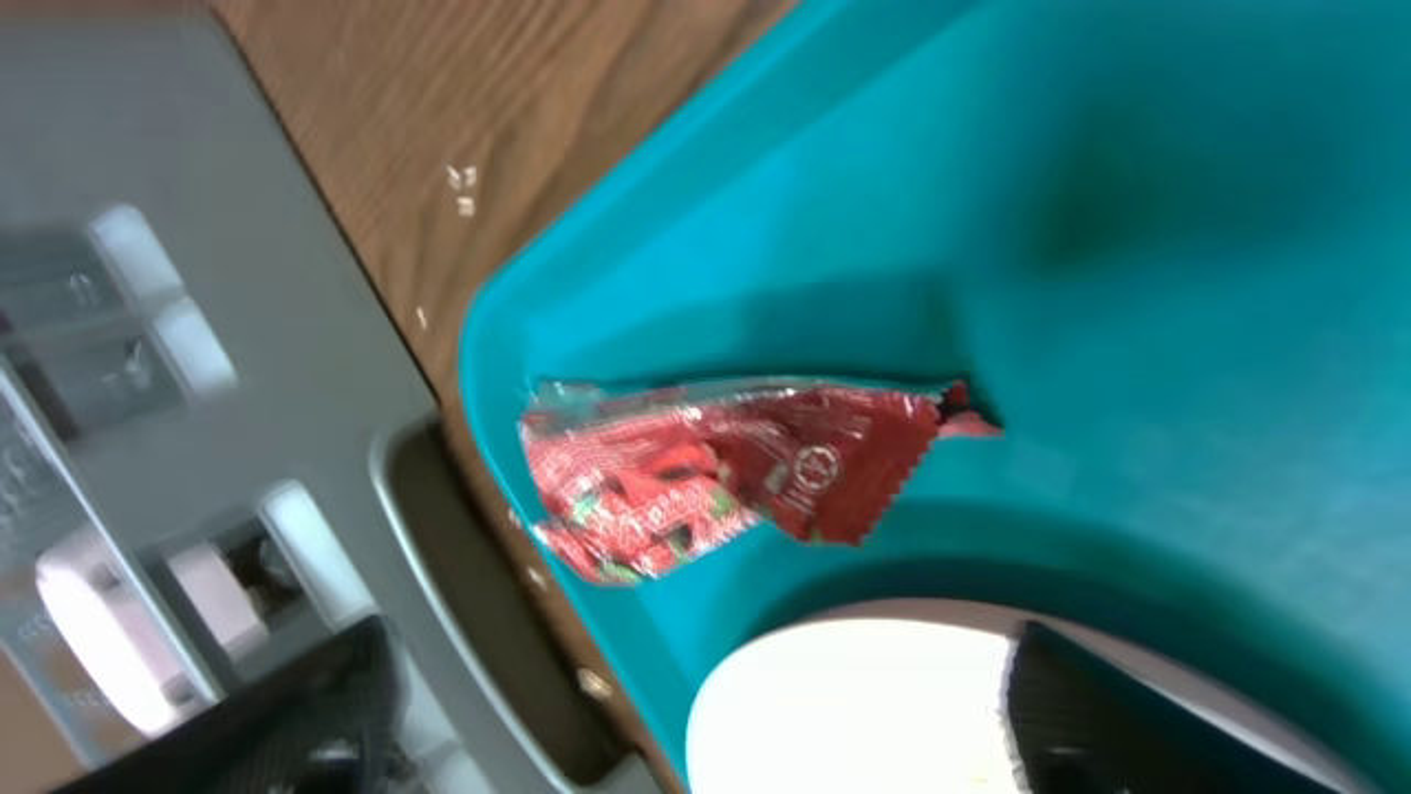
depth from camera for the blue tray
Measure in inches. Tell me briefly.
Looks like 4.8in.
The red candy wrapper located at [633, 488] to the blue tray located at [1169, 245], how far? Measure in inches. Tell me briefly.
roughly 4.7in
